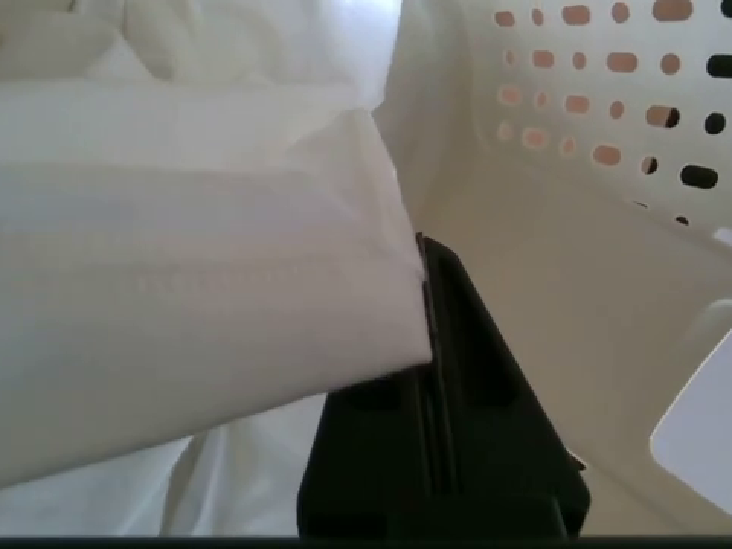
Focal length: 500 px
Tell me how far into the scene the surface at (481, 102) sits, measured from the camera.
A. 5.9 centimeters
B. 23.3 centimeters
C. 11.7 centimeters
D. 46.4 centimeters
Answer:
D. 46.4 centimeters
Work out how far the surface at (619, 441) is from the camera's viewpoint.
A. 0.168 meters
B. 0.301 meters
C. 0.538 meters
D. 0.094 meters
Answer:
B. 0.301 meters
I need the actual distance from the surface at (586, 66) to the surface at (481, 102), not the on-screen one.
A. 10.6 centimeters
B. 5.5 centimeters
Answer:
A. 10.6 centimeters
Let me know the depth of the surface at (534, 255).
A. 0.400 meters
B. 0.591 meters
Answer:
A. 0.400 meters
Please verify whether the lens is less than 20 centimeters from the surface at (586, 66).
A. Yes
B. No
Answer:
B. No
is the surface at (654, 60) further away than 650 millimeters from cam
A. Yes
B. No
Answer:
B. No
